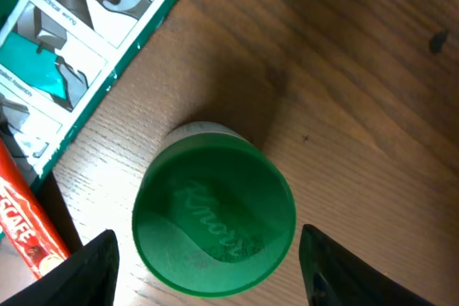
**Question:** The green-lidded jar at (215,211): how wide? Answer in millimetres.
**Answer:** The real width of the green-lidded jar at (215,211) is roughly 66 millimeters.

